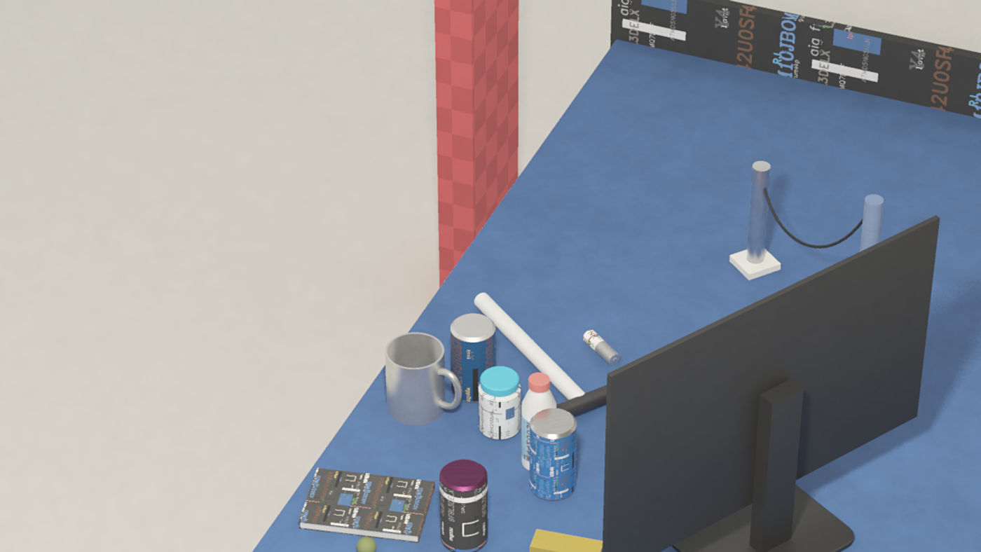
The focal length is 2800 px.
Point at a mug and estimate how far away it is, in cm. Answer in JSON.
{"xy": [417, 379], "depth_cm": 405.4}
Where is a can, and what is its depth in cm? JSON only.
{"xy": [471, 352], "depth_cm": 408.5}
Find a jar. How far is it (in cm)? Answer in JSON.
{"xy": [499, 403], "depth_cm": 403.0}
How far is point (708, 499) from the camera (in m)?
3.769
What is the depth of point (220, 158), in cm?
610.0
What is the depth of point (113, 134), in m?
6.175
